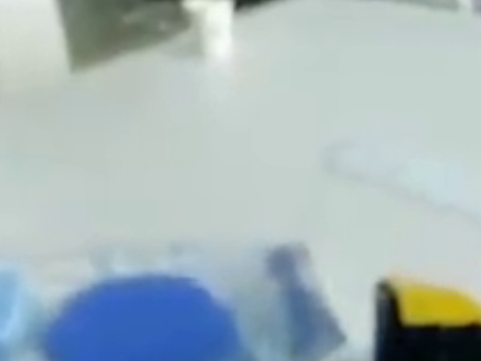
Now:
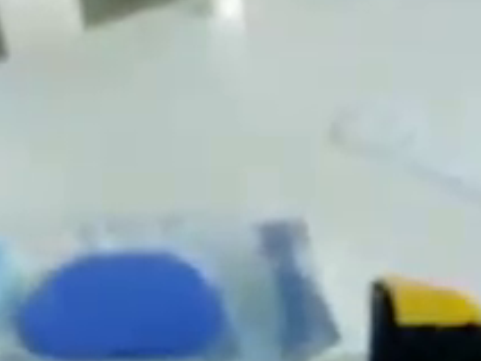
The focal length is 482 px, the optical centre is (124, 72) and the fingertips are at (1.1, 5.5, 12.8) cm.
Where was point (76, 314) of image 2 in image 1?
[98, 334]
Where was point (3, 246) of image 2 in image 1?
[22, 274]
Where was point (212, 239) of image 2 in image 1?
[220, 264]
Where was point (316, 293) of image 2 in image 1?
[322, 306]
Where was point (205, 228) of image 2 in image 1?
[212, 254]
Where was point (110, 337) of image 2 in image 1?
[131, 353]
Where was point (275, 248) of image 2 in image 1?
[281, 270]
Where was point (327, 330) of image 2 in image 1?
[335, 337]
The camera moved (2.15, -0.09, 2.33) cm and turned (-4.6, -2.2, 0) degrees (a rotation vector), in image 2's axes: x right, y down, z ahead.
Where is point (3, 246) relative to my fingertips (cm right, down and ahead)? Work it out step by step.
Match in image 1: (22, 274)
Lens distortion: large, but it has little effect on this depth
With the camera's turn undone = (22, 274) rotated by (4.6, 2.2, 0) degrees = (44, 229)
Parallax in x = 44 - 3 = 41 px
Pixels from centre = 44 - 124 = -80 px
Depth = (focal length * move right - pixels from centre * move ahead) / parallax = (482 * 2.15 - (-80) * 2.33) / 41 = (1036.3 - (-186.4)) / 41 = 1222.7 / 41 = 29.8 cm
Right of the camera: about -8.0 cm
Down from the camera: about 11.5 cm
Offset = (right, down, depth) - fingertips = (-8.0, 11.5, 29.8) - (1.1, 5.5, 12.8) = (-9.1, 6.0, 17.0) cm
Between the fingers? no
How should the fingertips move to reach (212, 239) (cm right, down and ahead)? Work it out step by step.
Match in image 1: (220, 264)
Lens distortion: too large to triangulate
Depth: about 27.4 cm
Right of the camera: about 5.2 cm
Down from the camera: about 10.0 cm
Offset = (right, down, depth) - fingertips = (5.2, 10.0, 27.4) - (1.1, 5.5, 12.8) = (4.1, 4.5, 14.6) cm
Between the fingers? no
